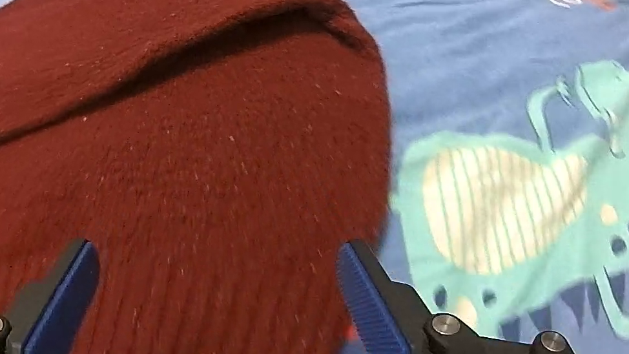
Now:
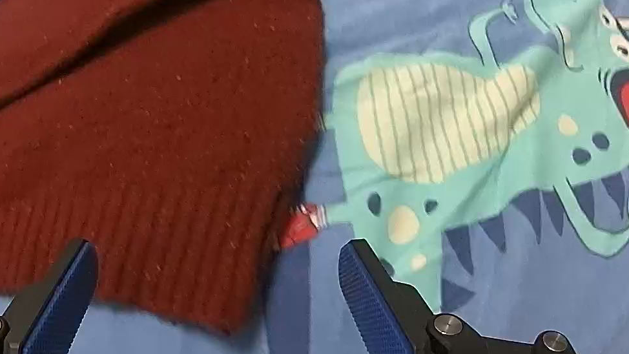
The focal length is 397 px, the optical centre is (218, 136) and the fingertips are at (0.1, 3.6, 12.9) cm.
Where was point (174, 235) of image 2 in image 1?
[233, 324]
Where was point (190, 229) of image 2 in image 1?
[252, 320]
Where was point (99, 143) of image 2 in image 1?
[138, 205]
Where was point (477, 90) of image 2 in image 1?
[535, 177]
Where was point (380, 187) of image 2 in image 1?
[446, 279]
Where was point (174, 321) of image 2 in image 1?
out of view
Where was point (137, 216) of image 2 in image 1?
[189, 298]
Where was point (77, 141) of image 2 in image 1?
[110, 197]
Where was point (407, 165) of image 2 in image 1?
[470, 257]
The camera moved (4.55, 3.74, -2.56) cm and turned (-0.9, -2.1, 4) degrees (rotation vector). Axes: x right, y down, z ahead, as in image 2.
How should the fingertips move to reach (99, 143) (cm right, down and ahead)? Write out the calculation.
In image 1: (138, 205)
Lens distortion: small
Without the rotation = (138, 205) rotated by (0.9, 2.1, -4) degrees = (158, 203)
Disparity in y = 203 - 143 = 60 px
Pixels from centre = 203 - 136 = 67 px
Depth = (focal length * move down - pixels from centre * move ahead) / disparity = (397 * 3.74 - 67 * (-2.56)) / 60 = (1484.78 - (-171.52)) / 60 = 1656.3 / 60 = 27.6 cm
Right of the camera: about -8.5 cm
Down from the camera: about 0.5 cm
Offset = (right, down, depth) - fingertips = (-8.5, 0.5, 27.6) - (0.1, 3.6, 12.9) = (-8.6, -3.1, 14.7) cm
Would closing now pinch that exact spot? no
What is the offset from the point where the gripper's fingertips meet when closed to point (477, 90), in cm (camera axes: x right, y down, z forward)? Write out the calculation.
In image 1: (535, 177)
Lens distortion: too large to triangulate
Estimated depth: about 20.7 cm
Right of the camera: about 16.1 cm
Down from the camera: about -2.9 cm
Offset = (right, down, depth) - fingertips = (16.1, -2.9, 20.7) - (0.1, 3.6, 12.9) = (16.0, -6.5, 7.8) cm
Would closing now pinch that exact spot? no
